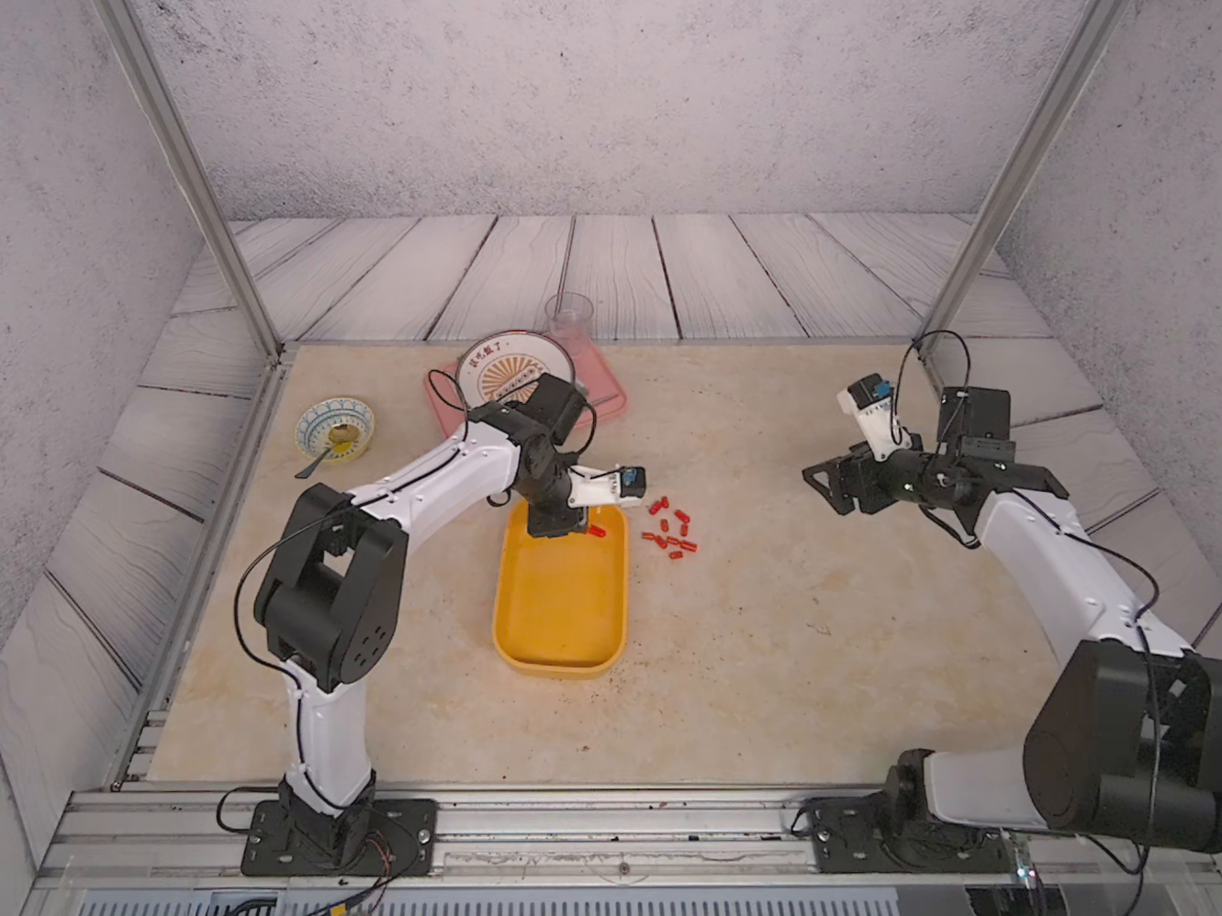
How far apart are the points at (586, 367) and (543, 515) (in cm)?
41.8
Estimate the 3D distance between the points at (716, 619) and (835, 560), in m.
0.195
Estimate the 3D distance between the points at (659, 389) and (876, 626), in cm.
48.0
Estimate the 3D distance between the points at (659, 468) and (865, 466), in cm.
35.5
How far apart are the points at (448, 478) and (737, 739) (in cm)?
50.2
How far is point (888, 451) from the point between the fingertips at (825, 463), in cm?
10.4
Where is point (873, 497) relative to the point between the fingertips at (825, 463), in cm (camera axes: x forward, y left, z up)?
-10.1, -1.5, -2.9
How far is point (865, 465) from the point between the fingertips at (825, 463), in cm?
10.8
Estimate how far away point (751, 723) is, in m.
0.827
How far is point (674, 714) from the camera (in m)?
0.835
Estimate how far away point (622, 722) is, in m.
0.830
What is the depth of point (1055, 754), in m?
0.449
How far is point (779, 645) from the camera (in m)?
0.886
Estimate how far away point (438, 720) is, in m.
0.834
